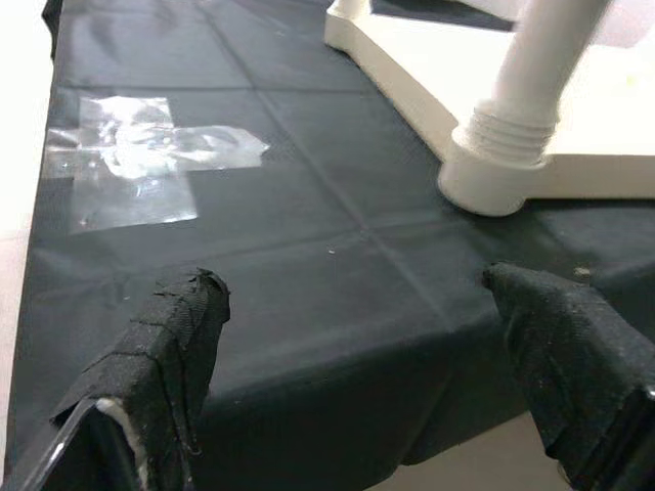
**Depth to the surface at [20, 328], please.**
Its depth is about 14.1 cm.

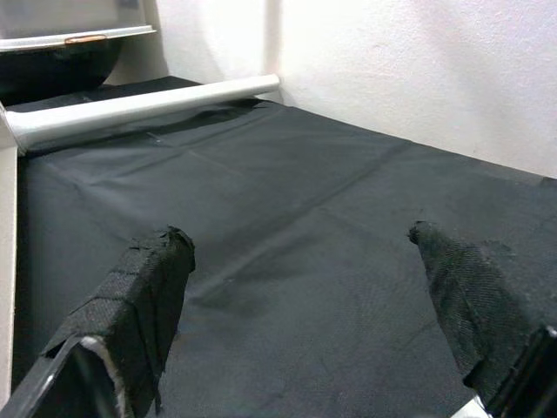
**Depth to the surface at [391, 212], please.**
Its depth is about 33.9 cm.

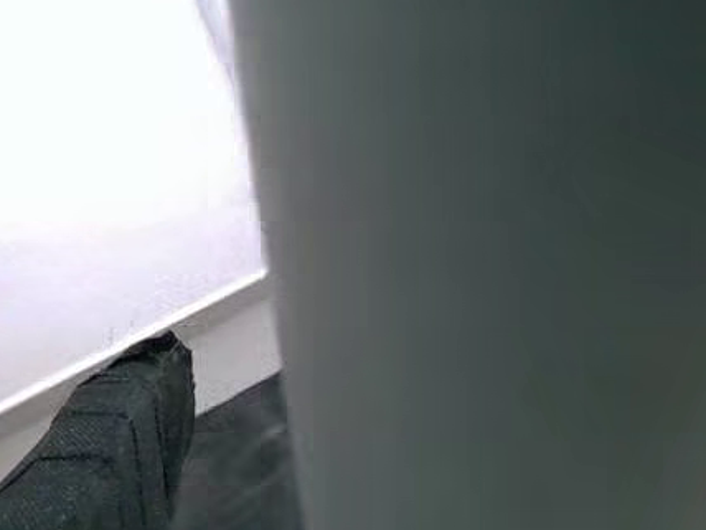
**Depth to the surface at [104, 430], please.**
Its depth is about 7.4 cm.

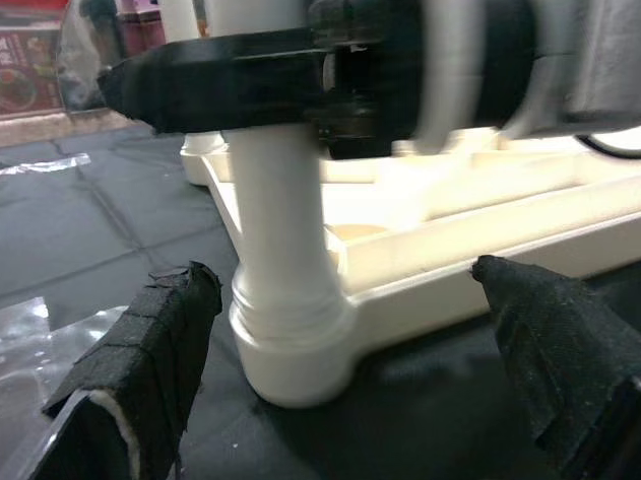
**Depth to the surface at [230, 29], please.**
Its depth is about 11.5 cm.

